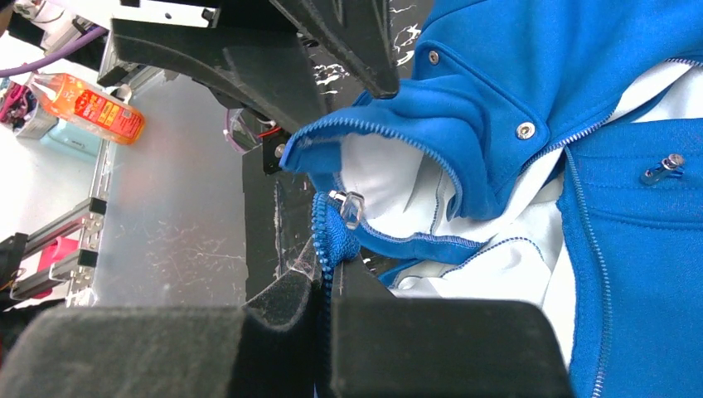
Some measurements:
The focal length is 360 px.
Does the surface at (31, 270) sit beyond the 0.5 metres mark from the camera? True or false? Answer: True
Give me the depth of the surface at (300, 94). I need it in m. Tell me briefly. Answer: Roughly 0.205 metres from the viewpoint.
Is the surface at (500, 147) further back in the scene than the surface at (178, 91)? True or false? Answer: False
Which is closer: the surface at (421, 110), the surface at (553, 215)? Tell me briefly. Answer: The surface at (421, 110).
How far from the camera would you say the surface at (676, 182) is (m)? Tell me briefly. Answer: 0.219 metres, roughly.
